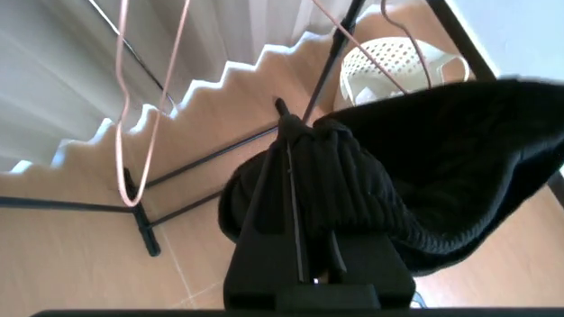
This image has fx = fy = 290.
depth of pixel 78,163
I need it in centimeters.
126.5 centimeters
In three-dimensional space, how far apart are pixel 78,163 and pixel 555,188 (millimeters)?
2158 millimeters
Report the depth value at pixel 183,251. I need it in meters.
1.229 meters
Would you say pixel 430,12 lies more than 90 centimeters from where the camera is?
Yes
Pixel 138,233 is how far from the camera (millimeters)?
1226 millimeters
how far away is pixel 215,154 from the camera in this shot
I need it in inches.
51.5 inches
